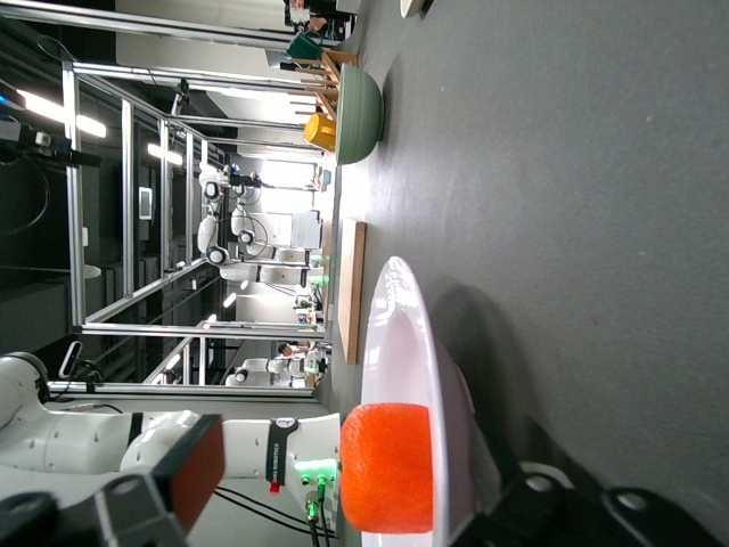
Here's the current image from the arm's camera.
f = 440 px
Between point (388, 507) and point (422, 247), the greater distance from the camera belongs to point (422, 247).
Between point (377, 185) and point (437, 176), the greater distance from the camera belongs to point (377, 185).
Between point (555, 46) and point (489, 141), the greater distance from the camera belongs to point (489, 141).
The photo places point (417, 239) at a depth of 354 mm.
